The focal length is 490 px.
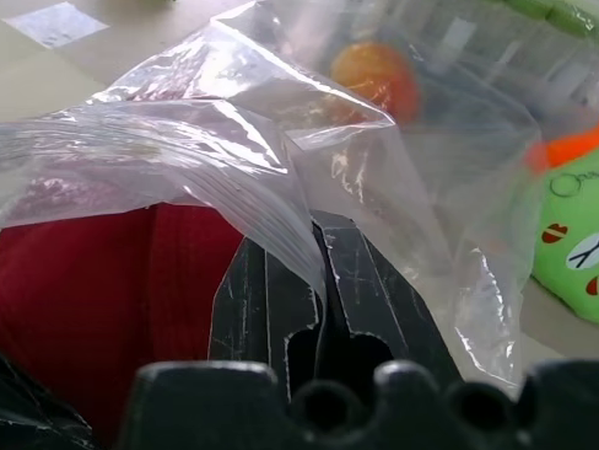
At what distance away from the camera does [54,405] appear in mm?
125

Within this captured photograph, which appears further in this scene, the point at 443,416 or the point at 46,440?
the point at 46,440

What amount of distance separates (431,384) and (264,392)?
0.020 meters

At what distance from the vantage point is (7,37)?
27.1cm

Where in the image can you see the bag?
(187, 150)

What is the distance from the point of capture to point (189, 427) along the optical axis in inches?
2.07

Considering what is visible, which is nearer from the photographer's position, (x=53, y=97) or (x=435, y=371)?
(x=435, y=371)

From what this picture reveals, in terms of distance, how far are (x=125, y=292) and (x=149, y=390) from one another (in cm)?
8.9

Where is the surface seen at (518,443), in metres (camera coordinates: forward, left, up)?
(0.052, -0.023, -0.022)

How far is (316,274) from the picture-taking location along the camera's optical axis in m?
0.074

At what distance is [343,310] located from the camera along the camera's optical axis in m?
0.067

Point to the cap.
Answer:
(101, 311)

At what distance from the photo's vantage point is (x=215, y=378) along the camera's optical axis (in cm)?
5.8

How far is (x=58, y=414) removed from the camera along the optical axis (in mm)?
124

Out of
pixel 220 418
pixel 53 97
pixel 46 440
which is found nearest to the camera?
pixel 220 418

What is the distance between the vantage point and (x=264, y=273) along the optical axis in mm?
72

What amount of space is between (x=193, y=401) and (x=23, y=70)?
0.264m

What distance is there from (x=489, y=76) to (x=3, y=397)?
30.6 cm

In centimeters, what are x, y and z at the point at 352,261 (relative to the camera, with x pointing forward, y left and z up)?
(7.5, -0.8, -0.5)
